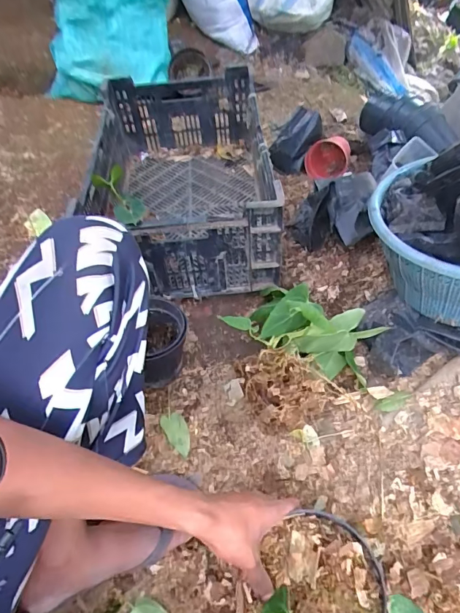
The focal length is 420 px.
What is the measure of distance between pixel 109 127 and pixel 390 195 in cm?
72.4

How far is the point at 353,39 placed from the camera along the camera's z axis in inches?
80.62

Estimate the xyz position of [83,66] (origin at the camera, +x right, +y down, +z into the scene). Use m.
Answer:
(-0.503, -0.824, 1.430)

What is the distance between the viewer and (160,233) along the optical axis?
0.782 m

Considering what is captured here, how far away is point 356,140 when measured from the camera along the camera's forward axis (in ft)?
4.311

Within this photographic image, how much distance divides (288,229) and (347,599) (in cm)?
78.0

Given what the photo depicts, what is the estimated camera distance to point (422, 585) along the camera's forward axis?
541 millimetres

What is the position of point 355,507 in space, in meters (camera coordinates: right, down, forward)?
(0.189, 0.302, 0.625)

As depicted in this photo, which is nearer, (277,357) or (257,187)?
(277,357)

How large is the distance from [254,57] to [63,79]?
953 millimetres

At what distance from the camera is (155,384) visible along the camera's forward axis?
2.594 ft

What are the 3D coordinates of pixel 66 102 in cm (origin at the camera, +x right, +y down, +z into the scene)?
(-60.5, -75.3, 153.7)

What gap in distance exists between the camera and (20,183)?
3.980 ft

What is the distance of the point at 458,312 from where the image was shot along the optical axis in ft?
2.379

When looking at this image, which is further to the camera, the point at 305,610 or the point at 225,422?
the point at 225,422

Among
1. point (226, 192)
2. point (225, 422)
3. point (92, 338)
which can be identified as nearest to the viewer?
point (92, 338)

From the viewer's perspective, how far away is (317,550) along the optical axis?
485 millimetres

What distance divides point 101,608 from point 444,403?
62.2 centimetres

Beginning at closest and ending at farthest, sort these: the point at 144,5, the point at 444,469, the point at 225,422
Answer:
the point at 444,469 → the point at 225,422 → the point at 144,5

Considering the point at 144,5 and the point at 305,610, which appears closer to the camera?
the point at 305,610

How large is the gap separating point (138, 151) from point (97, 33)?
62.4cm

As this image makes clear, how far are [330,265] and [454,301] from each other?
0.313m

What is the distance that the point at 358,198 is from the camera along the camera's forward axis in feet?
3.121
